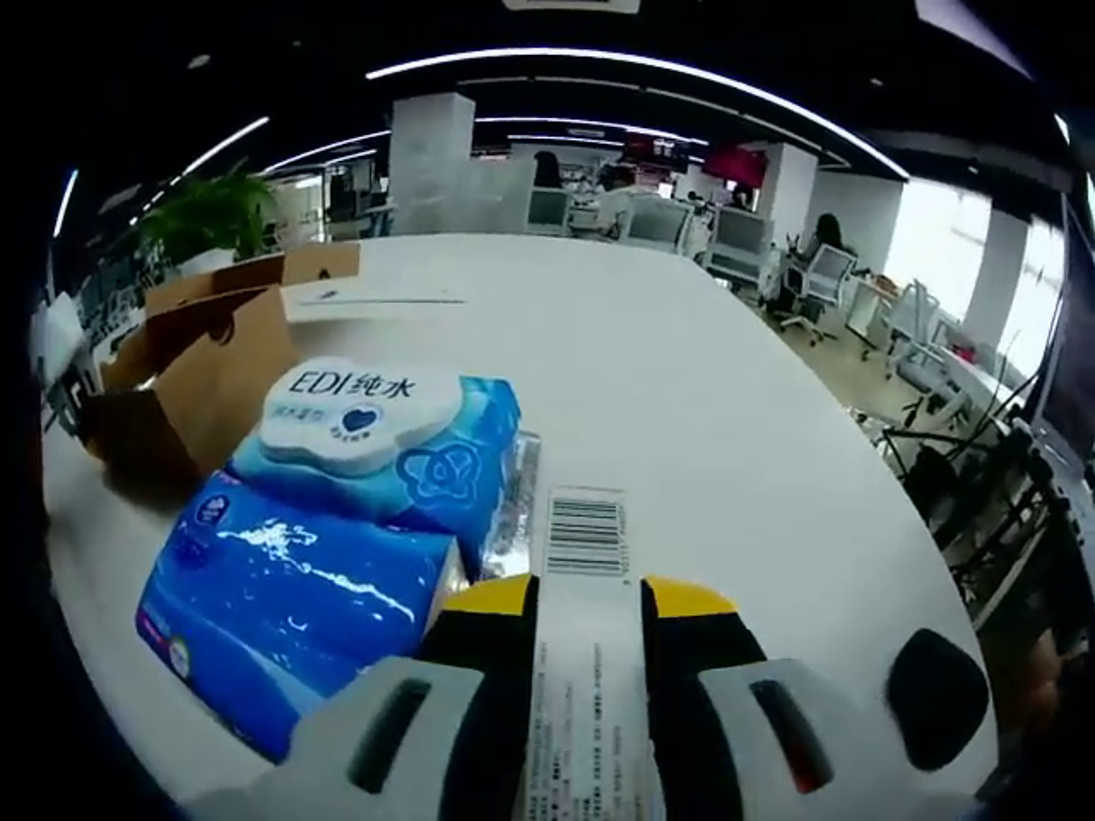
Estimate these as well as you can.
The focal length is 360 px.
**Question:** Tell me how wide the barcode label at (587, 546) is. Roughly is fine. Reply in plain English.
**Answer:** The estimated width of the barcode label at (587, 546) is 4 cm.

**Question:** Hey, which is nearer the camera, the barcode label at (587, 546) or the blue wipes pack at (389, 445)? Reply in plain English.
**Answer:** Comparing how far the barcode label at (587, 546) and the blue wipes pack at (389, 445) are from the camera, the nearer is the blue wipes pack.

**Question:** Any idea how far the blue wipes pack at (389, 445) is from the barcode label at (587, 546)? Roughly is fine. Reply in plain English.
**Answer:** The real-world distance between the blue wipes pack at (389, 445) and the barcode label at (587, 546) is approximately 11 cm.

